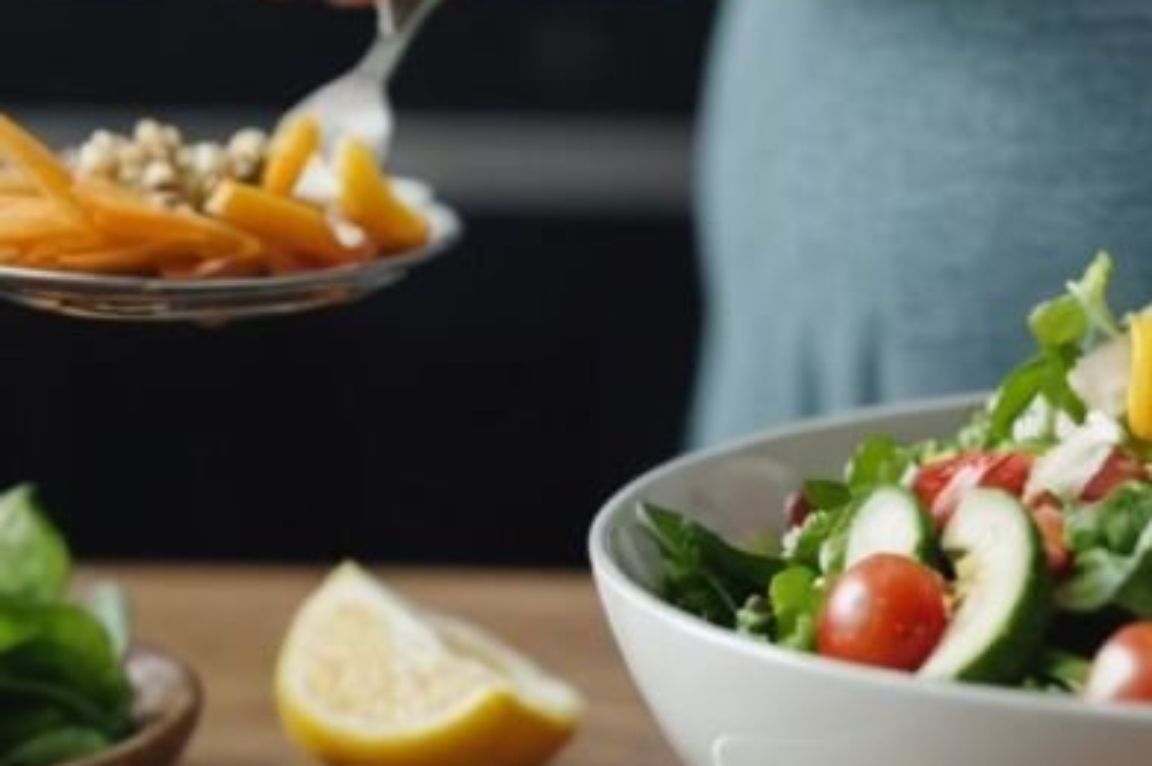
[INFO] camera range to the lemon wedge near [413, 696]: 44.4 inches
